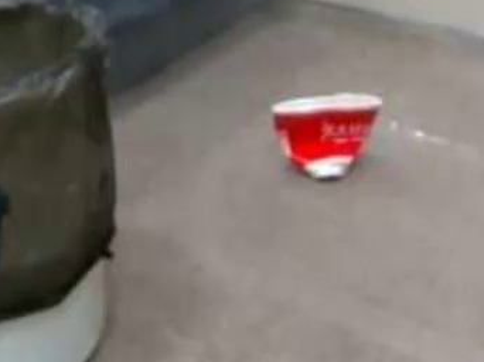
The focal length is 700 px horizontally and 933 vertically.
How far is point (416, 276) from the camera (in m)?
0.858
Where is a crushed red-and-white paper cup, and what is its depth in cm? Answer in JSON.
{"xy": [324, 129], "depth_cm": 102.6}
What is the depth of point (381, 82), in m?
1.320
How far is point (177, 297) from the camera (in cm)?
83.1
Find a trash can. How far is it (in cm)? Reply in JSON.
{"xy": [27, 129], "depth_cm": 58.7}
